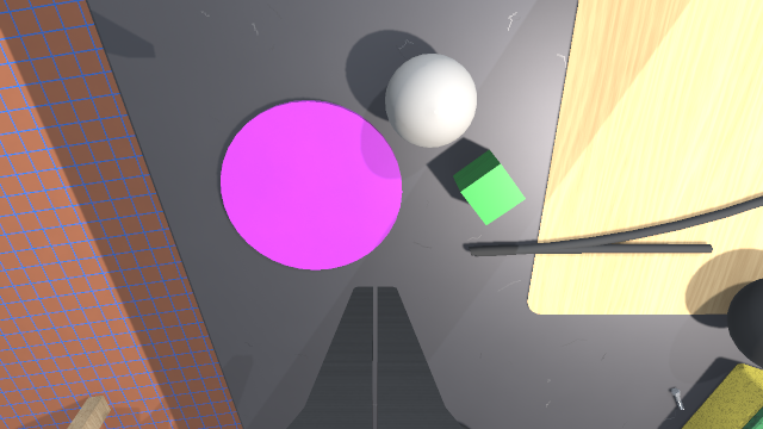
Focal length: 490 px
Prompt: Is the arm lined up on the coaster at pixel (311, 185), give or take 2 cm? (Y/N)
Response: N.

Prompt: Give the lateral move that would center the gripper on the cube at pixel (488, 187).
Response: 5.6 cm to the right.

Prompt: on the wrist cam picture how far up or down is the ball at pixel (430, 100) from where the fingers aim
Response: 2.8 cm up.

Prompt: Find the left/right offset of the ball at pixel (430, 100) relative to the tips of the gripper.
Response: 2.4 cm to the right.

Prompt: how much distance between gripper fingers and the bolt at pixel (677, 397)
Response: 30.8 cm.

